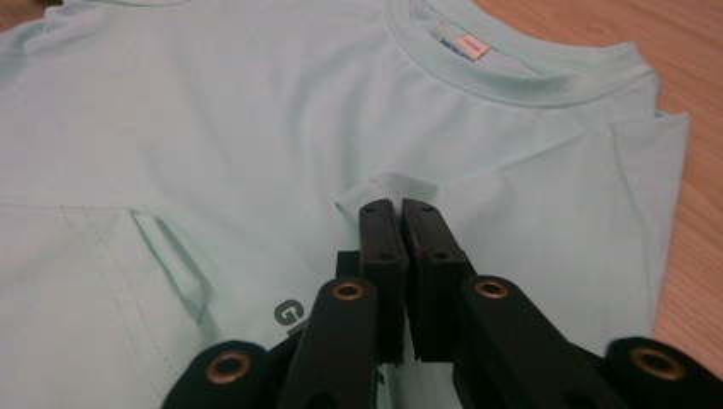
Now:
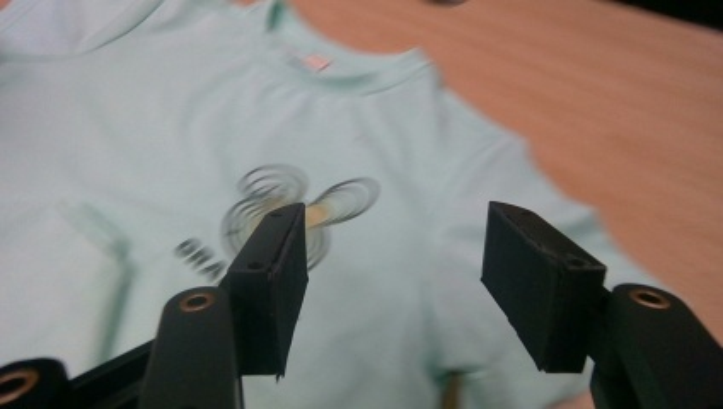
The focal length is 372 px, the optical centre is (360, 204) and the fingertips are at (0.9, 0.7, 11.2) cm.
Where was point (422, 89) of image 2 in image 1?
[629, 110]
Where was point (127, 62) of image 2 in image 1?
[230, 18]
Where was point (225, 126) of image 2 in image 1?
[348, 128]
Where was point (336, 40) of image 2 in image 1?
[499, 18]
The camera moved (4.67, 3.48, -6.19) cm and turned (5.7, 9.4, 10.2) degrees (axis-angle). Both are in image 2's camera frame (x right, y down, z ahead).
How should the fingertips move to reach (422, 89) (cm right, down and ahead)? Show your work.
Match in image 1: (629, 110)
Lens distortion: small
Without the rotation = (629, 110) rotated by (-5.7, -9.4, -10.2) degrees = (526, 119)
Shift in x = 526 - 422 = 104 px
Pixels from centre = 526 - 360 = 166 px
Depth = (focal length · move right - pixels from centre · move ahead) / shift = (372 · 4.67 - 166 · (-6.19)) / 104 = (1737.24 - (-1027.54)) / 104 = 2764.78 / 104 = 26.6 cm
Right of the camera = (x - centre x) · depth / focal length = (422 - 360) · 26.6 / 372 = 4.4 cm
Down from the camera = (y - centre y) · depth / focal length = (89 - 204) · 26.6 / 372 = -8.2 cm
From the fingertips = (right, down, depth) - fingertips = (4.4, -8.2, 26.6) - (0.9, 0.7, 11.2) = (3.5, -8.9, 15.4) cm
Is that point where the fingertips would close? no
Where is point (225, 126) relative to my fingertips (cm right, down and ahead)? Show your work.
Match in image 1: (348, 128)
Lens distortion: small
Without the rotation = (348, 128) rotated by (-5.7, -9.4, -10.2) degrees = (277, 173)
Shift in x = 277 - 225 = 52 px
Pixels from centre = 277 - 360 = -83 px
Depth = (focal length · move right - pixels from centre · move ahead) / shift = (372 · 4.67 - (-83) · (-6.19)) / 52 = (1737.24 - 513.77) / 52 = 1223.47 / 52 = 23.5 cm
Right of the camera = (x - centre x) · depth / focal length = (225 - 360) · 23.5 / 372 = -8.5 cm
Down from the camera = (y - centre y) · depth / focal length = (126 - 204) · 23.5 / 372 = -4.9 cm
From the fingertips = (right, down, depth) - fingertips = (-8.5, -4.9, 23.5) - (0.9, 0.7, 11.2) = (-9.4, -5.6, 12.3) cm
Is that point where the fingertips would close? no
